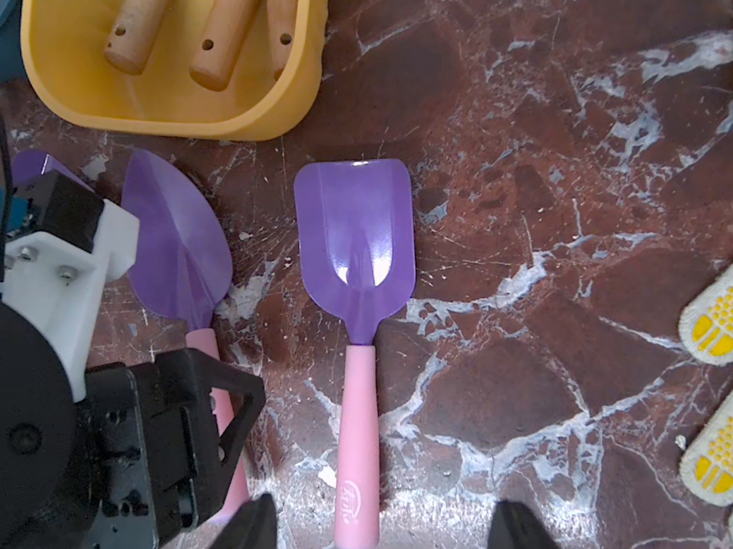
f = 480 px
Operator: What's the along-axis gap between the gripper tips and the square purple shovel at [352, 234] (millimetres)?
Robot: Something like 191 millimetres.
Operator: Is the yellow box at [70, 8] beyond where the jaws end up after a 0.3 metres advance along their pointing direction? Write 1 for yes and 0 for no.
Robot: 0
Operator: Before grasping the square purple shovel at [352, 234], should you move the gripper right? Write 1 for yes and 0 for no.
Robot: 0
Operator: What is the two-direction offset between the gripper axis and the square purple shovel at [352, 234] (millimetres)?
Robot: Shift 19 millimetres left and 30 millimetres down.
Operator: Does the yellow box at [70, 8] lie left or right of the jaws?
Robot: Should be left.
